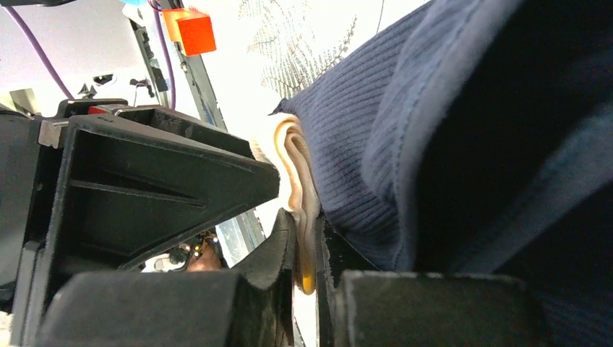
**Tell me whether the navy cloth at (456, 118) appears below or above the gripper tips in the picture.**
above

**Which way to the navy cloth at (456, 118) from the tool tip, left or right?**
right

